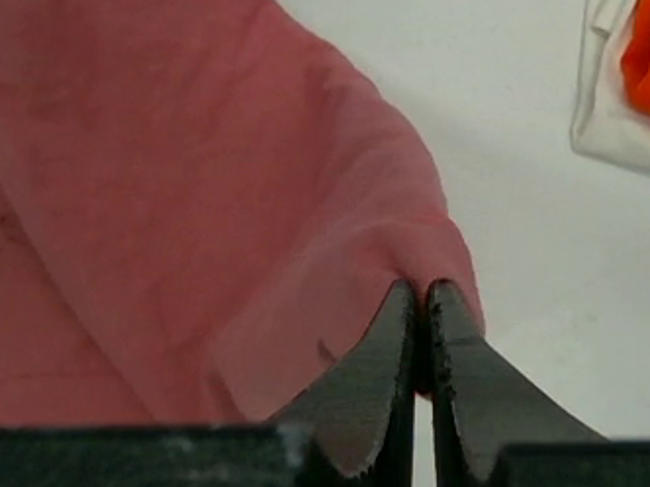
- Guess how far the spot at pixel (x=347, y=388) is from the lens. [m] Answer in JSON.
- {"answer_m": 0.095}
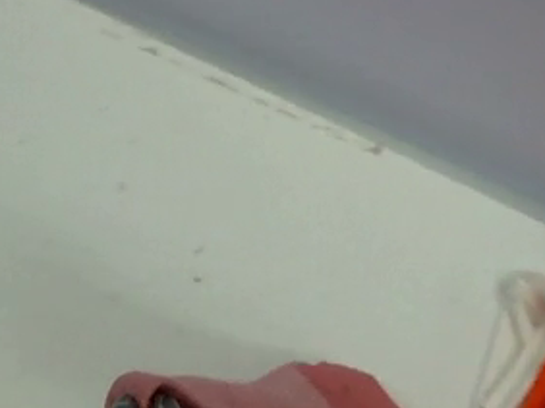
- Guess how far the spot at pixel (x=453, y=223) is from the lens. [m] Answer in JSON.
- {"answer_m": 0.715}
